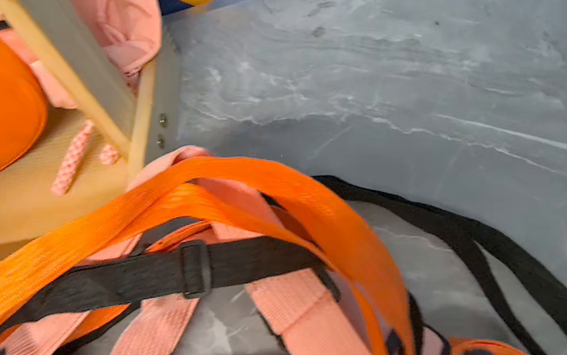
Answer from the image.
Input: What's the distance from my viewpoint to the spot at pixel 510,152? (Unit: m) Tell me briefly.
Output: The camera sees the spot at pixel 510,152 at a depth of 0.349 m.
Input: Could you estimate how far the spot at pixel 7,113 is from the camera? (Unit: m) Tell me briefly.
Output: Measured from the camera, the spot at pixel 7,113 is 0.371 m away.
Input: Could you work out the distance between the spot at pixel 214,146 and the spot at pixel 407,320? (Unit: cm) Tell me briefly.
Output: The distance from the spot at pixel 214,146 to the spot at pixel 407,320 is 25.3 cm.
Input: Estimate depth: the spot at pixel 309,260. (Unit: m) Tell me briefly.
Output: The spot at pixel 309,260 appears at a camera distance of 0.251 m.
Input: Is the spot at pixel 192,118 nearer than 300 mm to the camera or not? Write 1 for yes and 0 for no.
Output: 0
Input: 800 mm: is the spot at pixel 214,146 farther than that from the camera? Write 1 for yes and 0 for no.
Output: 0
